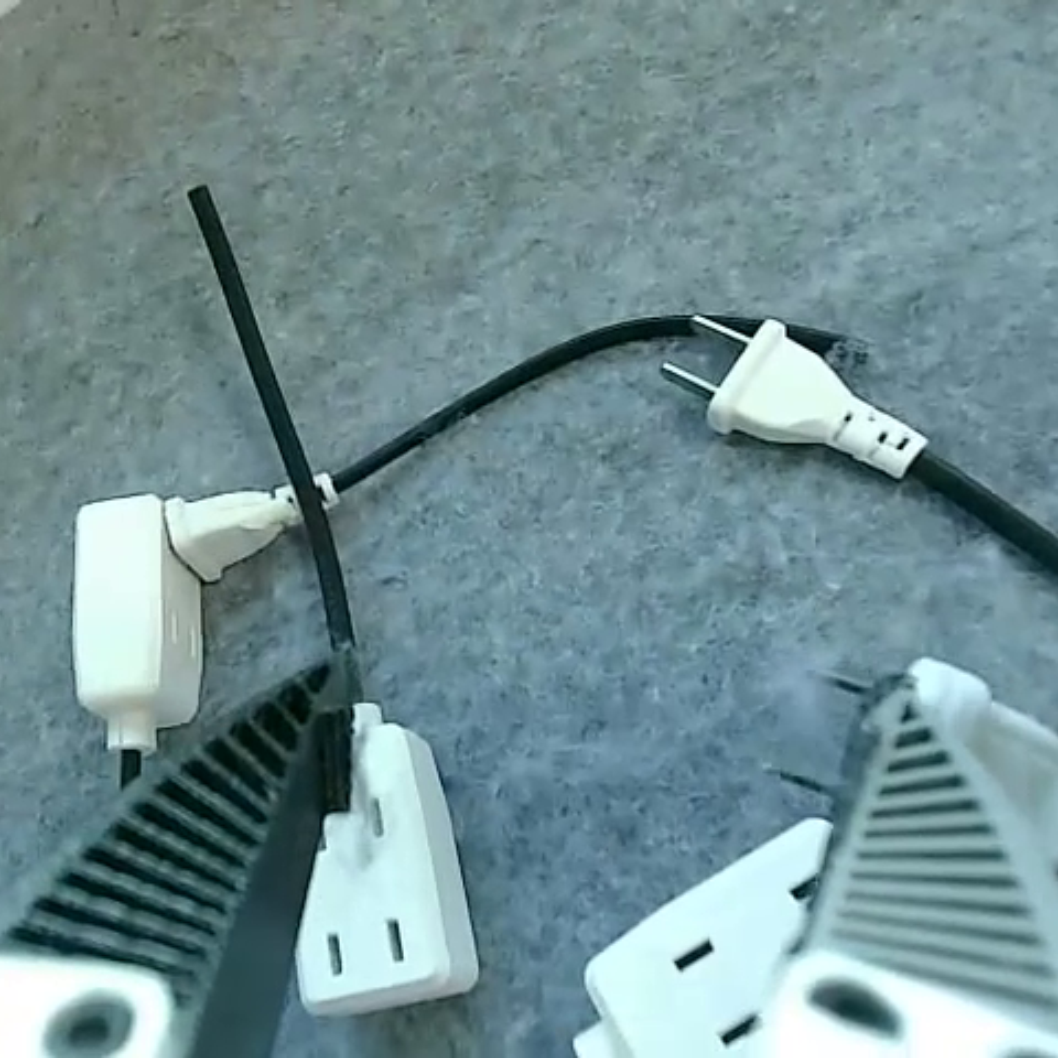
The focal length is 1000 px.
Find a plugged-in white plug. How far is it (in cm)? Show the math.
Location: (228, 525)
Edges: (170, 543), (284, 530)
Size in pixels = sqrt((284 - 170)^2 + (543 - 530)^2) = 115 px
Physical size ≈ 3.1 cm
Distance = focal length * physical size / size in pixels = 1000 * 3.1 / 115 = 27.0 cm
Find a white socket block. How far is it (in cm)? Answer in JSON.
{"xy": [382, 873], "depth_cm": 19.9}
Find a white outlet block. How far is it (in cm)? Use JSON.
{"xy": [139, 620], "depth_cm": 24.0}
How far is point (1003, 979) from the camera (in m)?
0.07
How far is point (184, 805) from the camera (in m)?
0.10
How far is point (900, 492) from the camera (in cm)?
21.4
